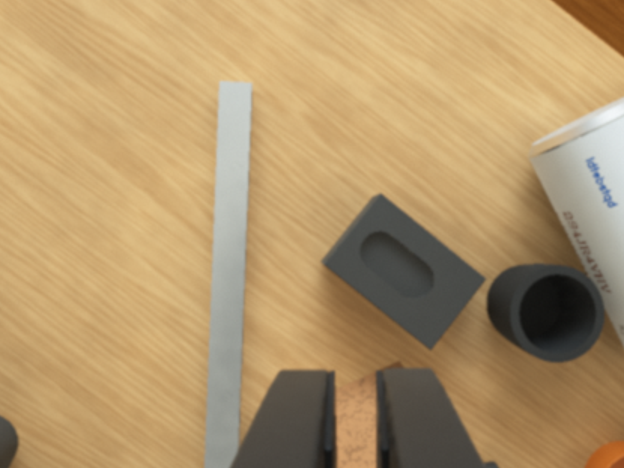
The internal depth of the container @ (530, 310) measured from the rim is 3.9 centimeters.
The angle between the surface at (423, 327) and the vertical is 90°.
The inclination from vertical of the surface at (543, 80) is 90°.
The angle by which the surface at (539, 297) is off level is 0°.
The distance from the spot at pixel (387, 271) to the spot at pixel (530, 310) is 8.3 centimeters.
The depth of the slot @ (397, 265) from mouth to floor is 0.4 centimeters.
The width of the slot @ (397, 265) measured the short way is 1.9 centimeters.
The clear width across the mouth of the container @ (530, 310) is 3.6 centimeters.
